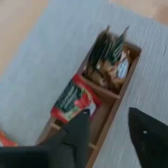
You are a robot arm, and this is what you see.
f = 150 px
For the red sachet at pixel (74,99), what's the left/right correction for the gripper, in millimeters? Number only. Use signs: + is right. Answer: -39
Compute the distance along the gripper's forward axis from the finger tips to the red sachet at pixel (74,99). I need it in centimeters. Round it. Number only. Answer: 10
